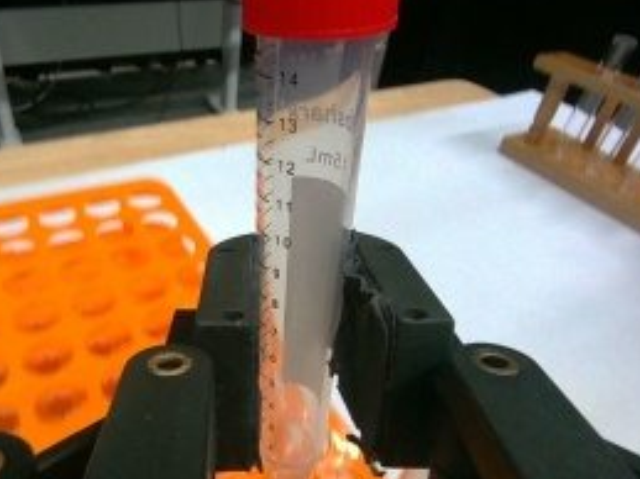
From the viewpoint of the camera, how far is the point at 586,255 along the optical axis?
38.9 centimetres

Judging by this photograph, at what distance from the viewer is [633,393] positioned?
289mm

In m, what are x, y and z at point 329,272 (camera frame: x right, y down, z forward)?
(0.001, 0.005, 0.084)

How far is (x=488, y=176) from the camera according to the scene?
0.463 metres

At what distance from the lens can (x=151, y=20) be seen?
1.644 meters

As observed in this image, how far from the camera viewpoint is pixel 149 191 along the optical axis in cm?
27.9

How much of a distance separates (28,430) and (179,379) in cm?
12.4

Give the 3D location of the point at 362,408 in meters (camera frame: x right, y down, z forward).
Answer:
(0.007, 0.027, 0.087)

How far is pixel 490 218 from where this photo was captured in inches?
16.11

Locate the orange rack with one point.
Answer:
(48, 324)

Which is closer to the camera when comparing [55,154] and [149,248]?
[149,248]

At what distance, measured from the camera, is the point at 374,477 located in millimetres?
168

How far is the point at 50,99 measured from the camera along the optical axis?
1.840 metres

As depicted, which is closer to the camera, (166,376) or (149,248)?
(166,376)

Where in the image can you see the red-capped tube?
[307,250]

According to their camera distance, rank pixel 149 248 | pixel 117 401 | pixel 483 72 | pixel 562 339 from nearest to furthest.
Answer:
pixel 117 401, pixel 149 248, pixel 562 339, pixel 483 72

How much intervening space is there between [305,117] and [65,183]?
13.13 inches

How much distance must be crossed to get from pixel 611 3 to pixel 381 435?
1.222 meters

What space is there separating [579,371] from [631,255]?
0.466ft
